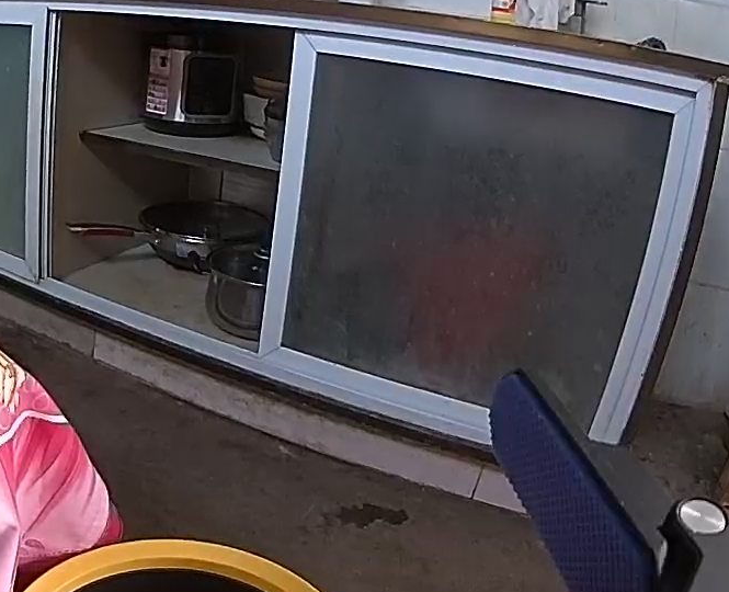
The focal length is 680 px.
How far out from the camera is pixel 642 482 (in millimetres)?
90

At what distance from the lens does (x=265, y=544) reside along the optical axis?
0.960 m

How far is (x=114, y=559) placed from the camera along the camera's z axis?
1.735 feet

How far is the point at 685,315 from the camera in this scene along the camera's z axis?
1456 mm

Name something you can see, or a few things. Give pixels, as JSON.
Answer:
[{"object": "open cupboard", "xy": [178, 182]}]

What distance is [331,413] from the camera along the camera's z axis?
116.8 cm

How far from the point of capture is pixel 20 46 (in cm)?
112.8

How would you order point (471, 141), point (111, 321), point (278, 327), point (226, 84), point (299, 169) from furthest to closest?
1. point (226, 84)
2. point (111, 321)
3. point (278, 327)
4. point (299, 169)
5. point (471, 141)

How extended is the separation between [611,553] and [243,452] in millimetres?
1128

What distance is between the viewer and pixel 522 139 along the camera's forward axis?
3.023 ft

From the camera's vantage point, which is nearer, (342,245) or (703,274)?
(342,245)

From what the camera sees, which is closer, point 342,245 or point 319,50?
point 319,50

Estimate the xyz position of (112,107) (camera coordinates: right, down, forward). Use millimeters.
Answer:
(-535, -398, 1332)

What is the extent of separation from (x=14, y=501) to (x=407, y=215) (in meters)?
0.739

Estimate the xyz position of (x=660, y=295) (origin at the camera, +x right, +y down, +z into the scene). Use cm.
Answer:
(42.5, 1.4, 90.2)

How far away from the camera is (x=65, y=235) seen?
1.312 metres

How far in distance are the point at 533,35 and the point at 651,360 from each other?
1.604 ft

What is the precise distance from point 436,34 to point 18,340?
3.483ft
